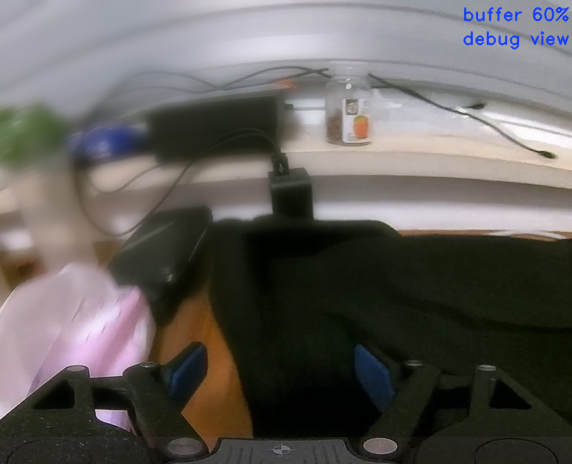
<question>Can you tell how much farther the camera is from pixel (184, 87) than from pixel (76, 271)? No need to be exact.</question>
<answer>0.21 m</answer>
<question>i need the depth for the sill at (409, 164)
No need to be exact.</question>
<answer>0.32 m</answer>
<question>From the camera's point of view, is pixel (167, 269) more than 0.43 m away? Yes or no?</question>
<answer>no</answer>
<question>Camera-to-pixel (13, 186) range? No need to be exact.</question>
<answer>0.26 m</answer>
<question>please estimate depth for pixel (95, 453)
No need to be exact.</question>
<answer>0.05 m</answer>
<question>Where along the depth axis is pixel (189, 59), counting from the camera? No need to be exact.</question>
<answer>0.38 m</answer>
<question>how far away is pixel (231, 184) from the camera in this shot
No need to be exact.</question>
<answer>0.37 m</answer>
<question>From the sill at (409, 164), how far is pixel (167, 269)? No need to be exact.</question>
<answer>0.25 m</answer>
